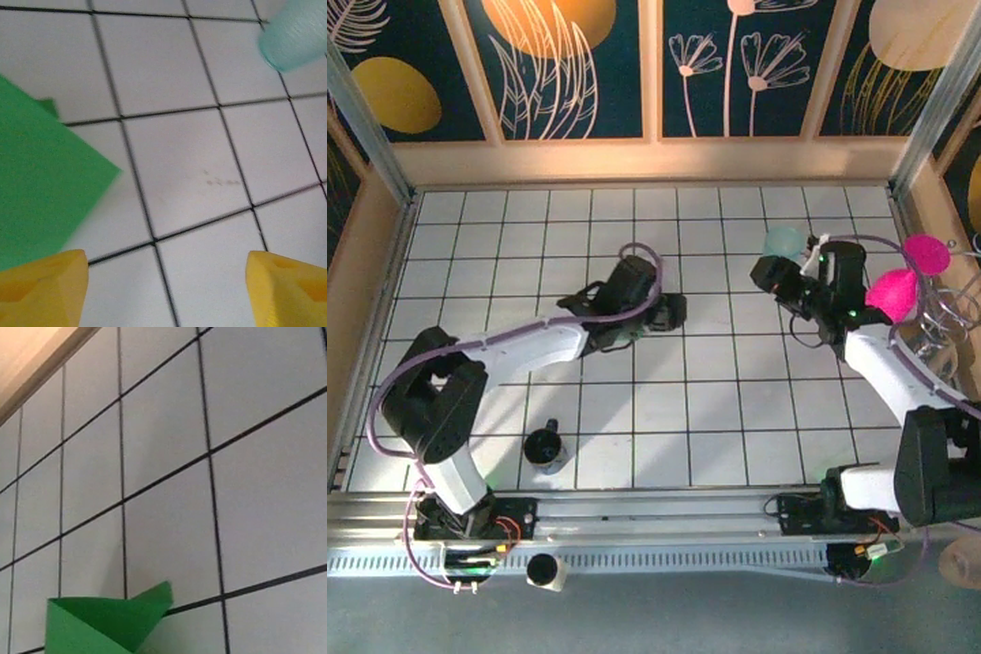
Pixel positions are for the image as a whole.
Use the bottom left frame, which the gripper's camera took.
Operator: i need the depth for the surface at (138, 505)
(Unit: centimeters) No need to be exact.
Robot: 40 centimeters.
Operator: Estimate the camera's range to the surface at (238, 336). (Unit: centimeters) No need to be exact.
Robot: 35 centimeters.
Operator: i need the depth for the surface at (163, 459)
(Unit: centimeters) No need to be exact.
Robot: 38 centimeters.
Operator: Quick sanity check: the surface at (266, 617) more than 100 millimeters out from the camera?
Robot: Yes.
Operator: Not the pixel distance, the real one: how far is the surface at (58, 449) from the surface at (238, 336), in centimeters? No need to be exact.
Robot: 25 centimeters.
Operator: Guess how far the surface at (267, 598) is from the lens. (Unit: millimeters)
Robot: 277 millimeters.
